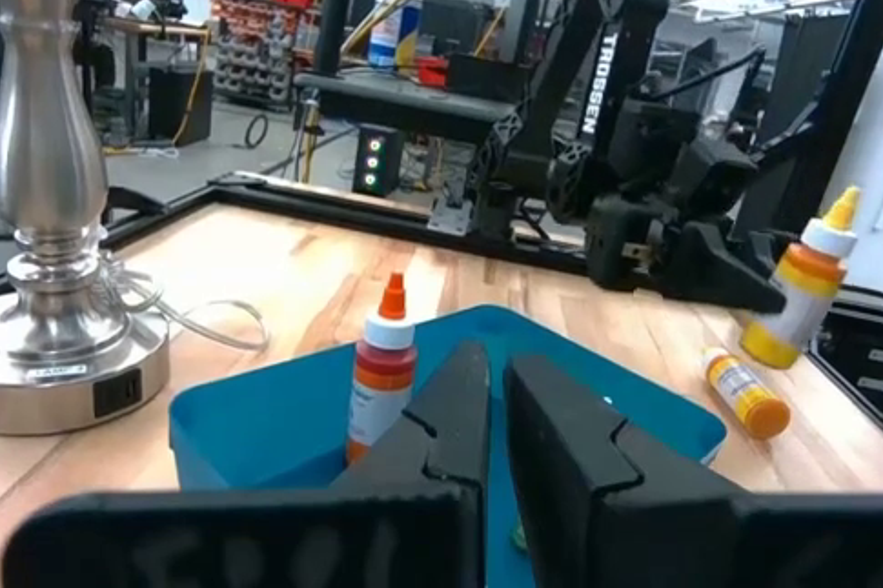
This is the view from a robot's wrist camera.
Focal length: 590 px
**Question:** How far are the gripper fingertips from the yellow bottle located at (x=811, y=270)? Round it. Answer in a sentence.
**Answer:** The Euclidean distance from the gripper fingertips to the yellow bottle located at (x=811, y=270) is 33 cm.

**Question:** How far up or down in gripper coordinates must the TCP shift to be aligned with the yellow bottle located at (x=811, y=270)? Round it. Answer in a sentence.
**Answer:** The up/down offset of the yellow bottle located at (x=811, y=270) from the tool axis, in gripper coordinates, is 7 cm down.

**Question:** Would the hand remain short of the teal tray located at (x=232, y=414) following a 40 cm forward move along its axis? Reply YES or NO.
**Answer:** NO

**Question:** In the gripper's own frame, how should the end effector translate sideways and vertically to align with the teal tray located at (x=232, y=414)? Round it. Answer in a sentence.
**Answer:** The alignment correction needed for the teal tray located at (x=232, y=414) in the gripper frame is 13 cm to the left and 13 cm down.

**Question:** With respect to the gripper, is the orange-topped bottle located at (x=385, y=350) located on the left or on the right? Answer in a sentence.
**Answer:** Measured against the claw, the orange-topped bottle located at (x=385, y=350) lies left.

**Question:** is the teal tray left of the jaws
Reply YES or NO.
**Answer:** YES

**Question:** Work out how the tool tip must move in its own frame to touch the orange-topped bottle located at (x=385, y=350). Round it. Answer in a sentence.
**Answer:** In the end effector's own frame, reaching the orange-topped bottle located at (x=385, y=350) takes a move of 4 cm to the left, 9 cm down and 18 cm forward.

